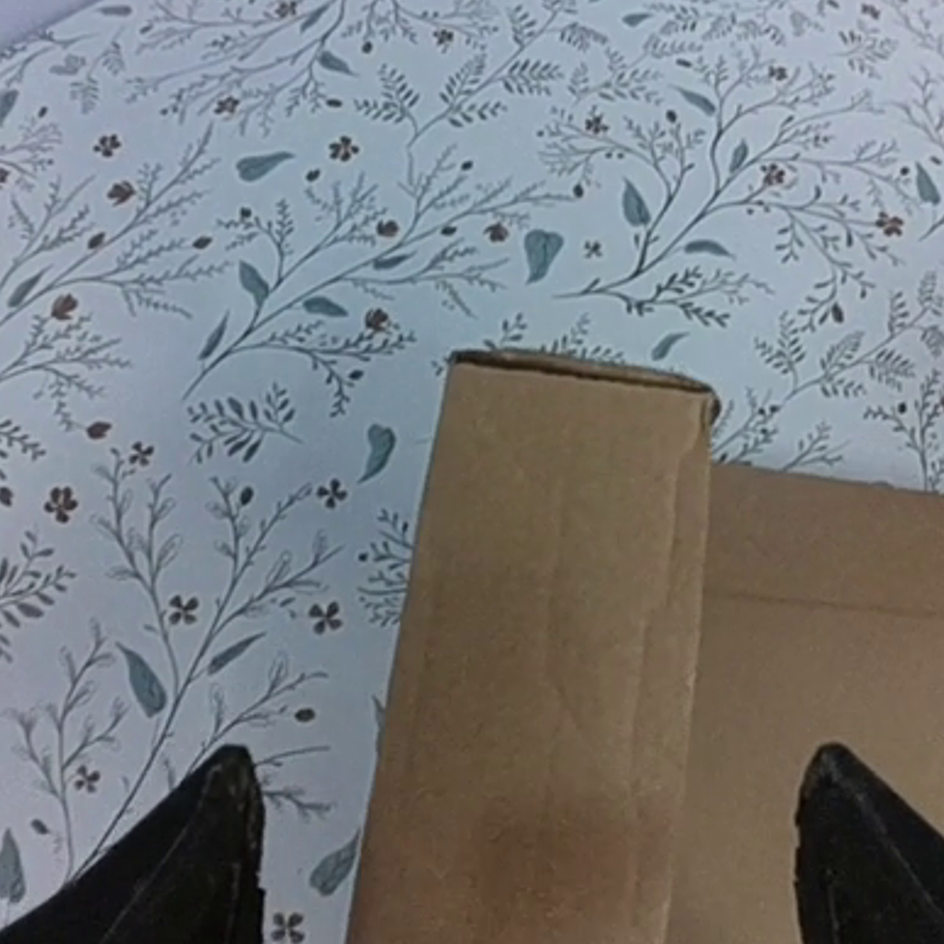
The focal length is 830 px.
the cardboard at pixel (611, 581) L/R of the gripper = right
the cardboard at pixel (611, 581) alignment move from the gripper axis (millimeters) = right 16, down 22
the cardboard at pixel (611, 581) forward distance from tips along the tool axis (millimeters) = 70
